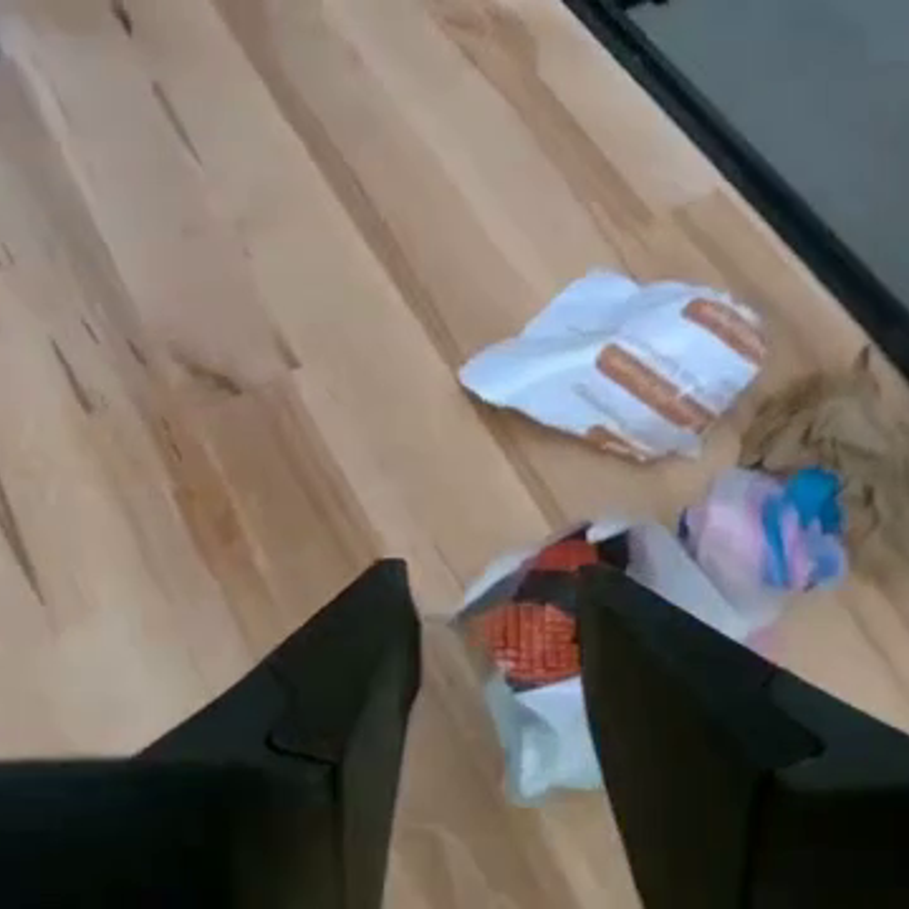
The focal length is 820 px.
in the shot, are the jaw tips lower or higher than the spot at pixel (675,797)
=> Higher.
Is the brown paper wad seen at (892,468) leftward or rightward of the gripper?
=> Right.
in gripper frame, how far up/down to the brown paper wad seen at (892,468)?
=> 1.1 inches down.
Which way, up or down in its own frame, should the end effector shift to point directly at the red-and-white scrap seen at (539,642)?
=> Down.
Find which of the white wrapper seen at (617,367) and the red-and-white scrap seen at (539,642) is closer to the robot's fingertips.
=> The red-and-white scrap.
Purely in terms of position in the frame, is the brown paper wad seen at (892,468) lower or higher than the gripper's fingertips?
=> Higher.
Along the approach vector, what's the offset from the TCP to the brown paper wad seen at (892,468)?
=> 5.0 inches.
